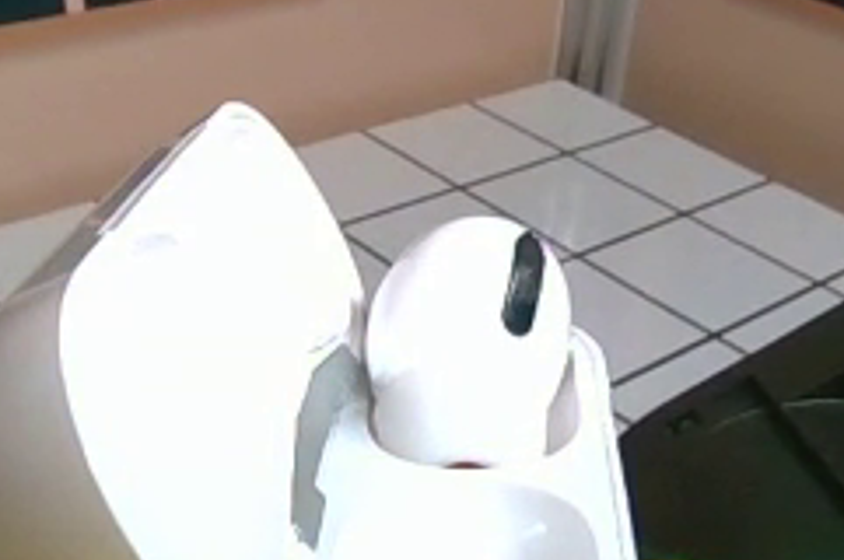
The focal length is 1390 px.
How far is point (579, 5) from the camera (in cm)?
106.4
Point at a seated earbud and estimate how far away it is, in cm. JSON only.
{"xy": [471, 309], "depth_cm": 9.8}
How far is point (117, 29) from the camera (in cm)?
79.4
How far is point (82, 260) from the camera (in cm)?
7.2
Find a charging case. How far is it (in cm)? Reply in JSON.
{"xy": [166, 484], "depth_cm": 6.8}
